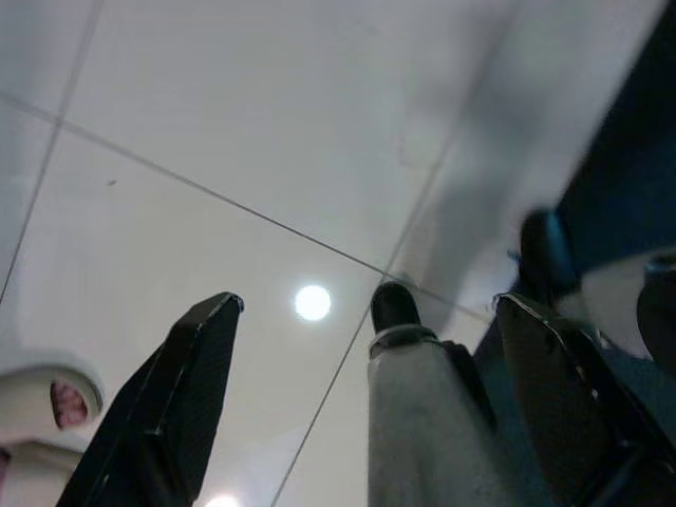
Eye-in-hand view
Compute the depth of the spot at column 154, row 189 in camera coordinates.
=> About 67.5 cm
Which would the camera see as farther away: the spot at column 260, row 214 or the spot at column 579, row 425?
=> The spot at column 260, row 214
Let me know the depth of the spot at column 20, row 222.
=> About 68.7 cm
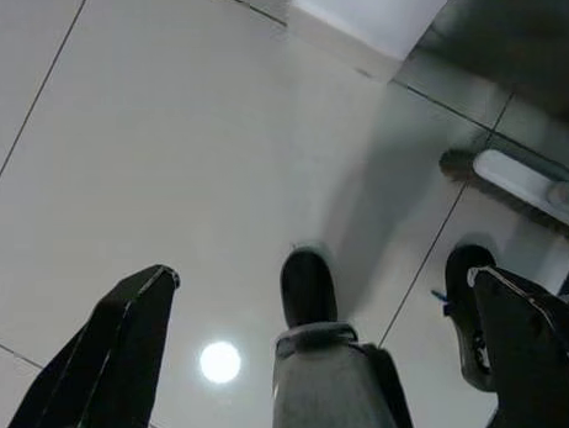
Compute the depth of the spot at column 46, row 241 in camera coordinates.
=> About 67.7 cm
Which would the camera see as farther away: the spot at column 102, row 174 or the spot at column 85, row 327?
=> The spot at column 102, row 174
Let me know the depth of the spot at column 388, row 168.
=> About 65.8 cm
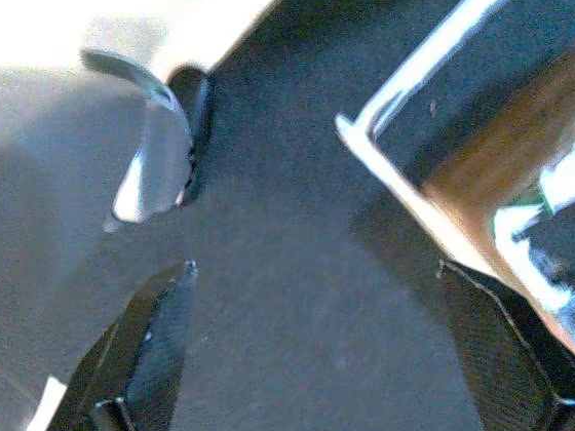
Compute the depth of the spot at column 257, row 182 in camera coordinates.
=> About 60.1 cm
Which would the camera see as farther away: the spot at column 403, row 336 or the spot at column 140, row 44?
=> The spot at column 403, row 336
Let me know the depth of the spot at column 306, row 268.
=> About 63.3 cm
